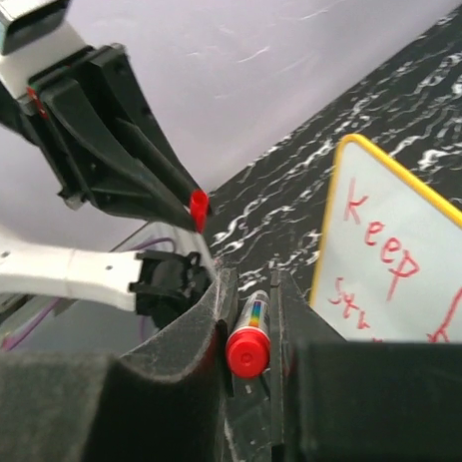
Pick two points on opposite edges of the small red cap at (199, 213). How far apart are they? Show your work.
Physical size ≈ 2.8 cm
Endpoints: (199, 190), (199, 231)
Size in pixels = 231 − 190 = 41 px
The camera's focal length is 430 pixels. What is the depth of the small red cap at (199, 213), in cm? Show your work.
Depth = focal length × physical size / size in pixels = 430 × 2.8 / 41 = 29.4 cm
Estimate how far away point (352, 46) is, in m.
0.804
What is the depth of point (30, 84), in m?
0.250
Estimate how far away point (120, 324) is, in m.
0.743
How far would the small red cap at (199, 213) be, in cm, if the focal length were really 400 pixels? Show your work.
Depth = focal length × physical size / size in pixels = 400 × 2.8 / 41 = 27.3 cm
